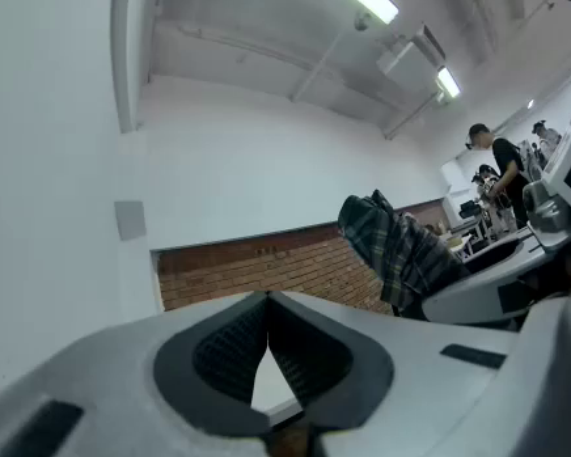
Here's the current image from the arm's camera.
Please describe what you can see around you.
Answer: I see a tilted view of a room with high white walls, a band of exposed brick and bright lights on the ceiling. A dark plaid cloth is draped nearby, and several people are standing on the right, some wearing caps. My black gripper fingers are at the bottom, above a pale surface.
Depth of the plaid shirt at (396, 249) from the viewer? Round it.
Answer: around 15 centimetres
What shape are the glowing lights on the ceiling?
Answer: The ceiling lights are long, narrow rectangles.
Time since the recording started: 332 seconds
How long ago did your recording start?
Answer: My recording started 332 seconds ago.
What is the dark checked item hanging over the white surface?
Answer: A piece of plaid fabric, likely a shirt.
